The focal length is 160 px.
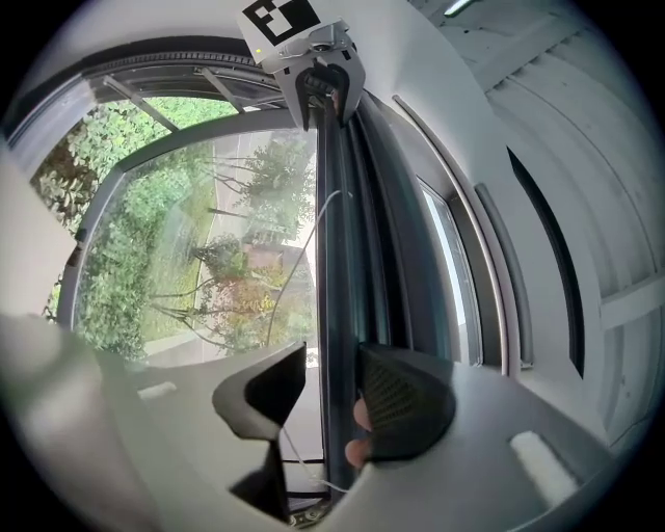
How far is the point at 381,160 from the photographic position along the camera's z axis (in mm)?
139

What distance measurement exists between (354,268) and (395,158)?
12.1 cm

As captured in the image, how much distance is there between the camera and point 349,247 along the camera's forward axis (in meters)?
0.13

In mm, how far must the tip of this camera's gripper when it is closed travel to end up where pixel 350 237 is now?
83

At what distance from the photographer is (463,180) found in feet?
0.52

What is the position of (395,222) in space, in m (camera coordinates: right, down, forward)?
(0.056, -0.036, 0.127)

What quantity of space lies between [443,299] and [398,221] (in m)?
0.07

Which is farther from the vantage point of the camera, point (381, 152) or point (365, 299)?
point (381, 152)

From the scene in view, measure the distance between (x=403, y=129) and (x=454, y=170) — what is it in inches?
13.82

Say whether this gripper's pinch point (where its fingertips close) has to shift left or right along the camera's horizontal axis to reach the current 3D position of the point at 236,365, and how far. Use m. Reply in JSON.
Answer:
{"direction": "left", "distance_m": 0.036}

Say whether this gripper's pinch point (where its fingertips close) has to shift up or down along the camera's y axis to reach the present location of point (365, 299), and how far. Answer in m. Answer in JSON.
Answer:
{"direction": "up", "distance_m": 0.027}

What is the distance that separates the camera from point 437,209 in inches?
24.98

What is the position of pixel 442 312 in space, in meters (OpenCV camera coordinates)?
(0.078, 0.032, 0.094)

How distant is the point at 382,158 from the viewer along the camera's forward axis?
0.14 m

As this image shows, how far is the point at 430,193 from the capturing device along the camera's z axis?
2.008 ft

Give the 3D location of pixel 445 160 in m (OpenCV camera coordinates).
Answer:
(0.171, -0.155, 0.178)

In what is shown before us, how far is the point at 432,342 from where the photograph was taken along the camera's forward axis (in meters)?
0.10

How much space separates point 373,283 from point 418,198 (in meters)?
0.09

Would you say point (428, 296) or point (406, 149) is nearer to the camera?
point (428, 296)

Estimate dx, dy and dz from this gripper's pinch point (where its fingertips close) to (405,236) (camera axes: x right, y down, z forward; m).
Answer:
(0.073, -0.078, 0.023)

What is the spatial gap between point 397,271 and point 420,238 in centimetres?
3.2

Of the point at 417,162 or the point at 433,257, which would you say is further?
the point at 417,162

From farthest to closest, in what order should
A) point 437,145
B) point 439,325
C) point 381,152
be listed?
point 437,145 → point 381,152 → point 439,325

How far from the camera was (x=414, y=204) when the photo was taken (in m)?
0.13

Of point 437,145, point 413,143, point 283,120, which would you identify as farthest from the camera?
point 413,143

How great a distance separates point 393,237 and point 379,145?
108mm

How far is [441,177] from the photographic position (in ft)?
1.75
